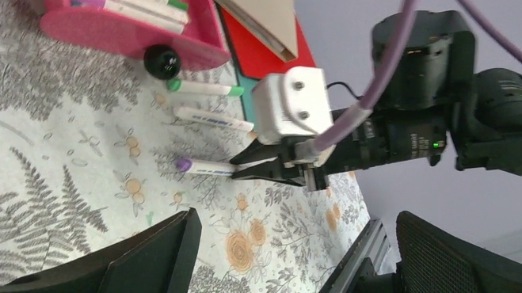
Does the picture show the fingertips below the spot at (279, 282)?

no

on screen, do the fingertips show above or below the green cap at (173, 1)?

below

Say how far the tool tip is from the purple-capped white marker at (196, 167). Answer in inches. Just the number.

7.5

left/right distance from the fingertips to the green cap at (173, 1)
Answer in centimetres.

left by 12.4

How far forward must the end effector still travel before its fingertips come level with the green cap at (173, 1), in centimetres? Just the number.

26.3

